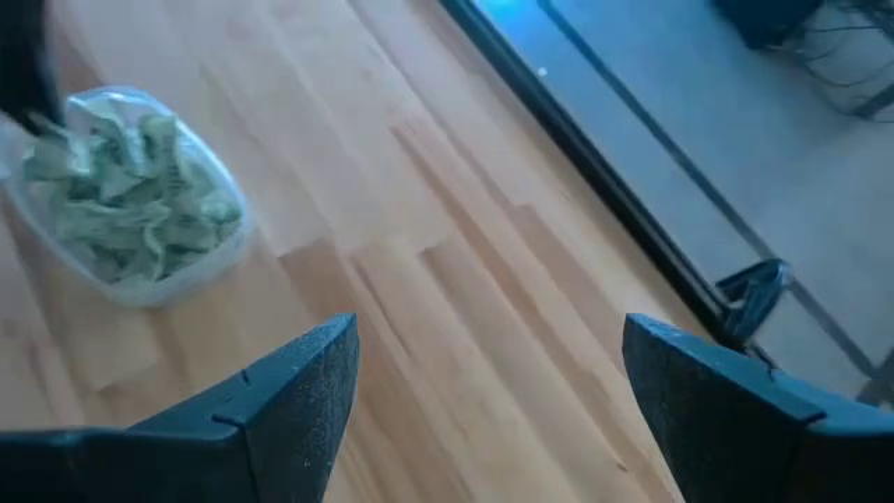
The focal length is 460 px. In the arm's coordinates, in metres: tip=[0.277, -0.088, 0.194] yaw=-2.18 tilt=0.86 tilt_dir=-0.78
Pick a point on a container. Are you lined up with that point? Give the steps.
Container: pixel (147, 294)
Where the gripper would land, going straight down: (406, 431)
Gap right in the picture ≈ -0.155 m
Gap up in the picture ≈ 0.063 m
Picture right, in the arm's axes = (cos(yaw), sin(yaw)) = (cos(-2.18), sin(-2.18)) = (-0.572, -0.820)
Picture up, in the arm's axes = (-sin(yaw), cos(yaw)) = (0.820, -0.572)
Move = gap right × picture right + gap up × picture up = -0.155 × (-0.572, -0.820) + 0.063 × (0.820, -0.572) = (0.140, 0.091) m
New position = tip + move = (0.277, -0.088) + (0.140, 0.091) = (0.417, 0.003) m
Distance to move = √(0.140² + 0.091²) = 0.167 m
Lined up (within 0.02 m)? 0.167 ≥ 0.02, so no
